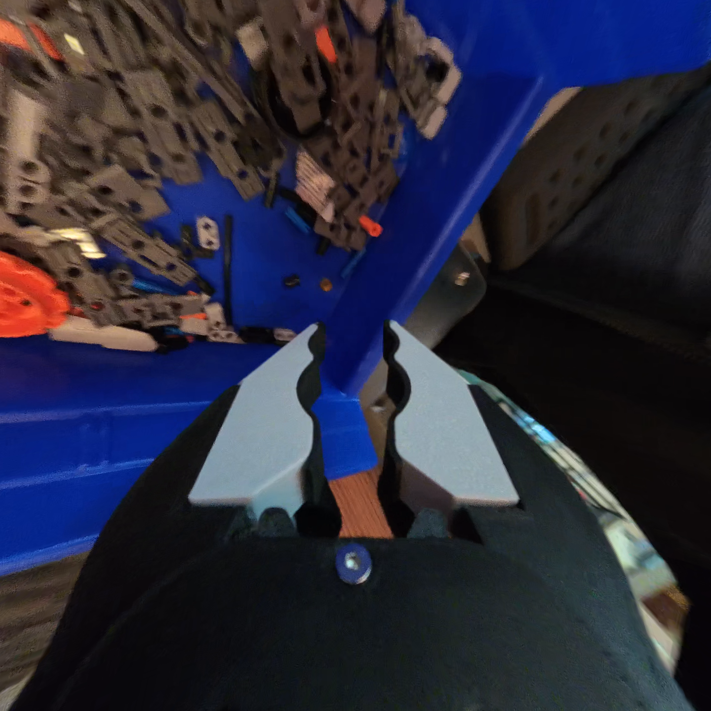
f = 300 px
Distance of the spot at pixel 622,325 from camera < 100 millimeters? No
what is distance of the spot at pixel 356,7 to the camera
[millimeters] Close to 113 millimeters.
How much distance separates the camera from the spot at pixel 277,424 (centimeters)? The camera is 8.0 centimeters from the spot at pixel 277,424.
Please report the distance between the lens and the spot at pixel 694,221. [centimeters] Depth: 20.0 centimeters.
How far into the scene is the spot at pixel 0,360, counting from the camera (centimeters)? Somewhere near 12.0 centimeters.
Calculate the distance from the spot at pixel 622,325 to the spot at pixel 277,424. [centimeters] approx 26.5 centimeters
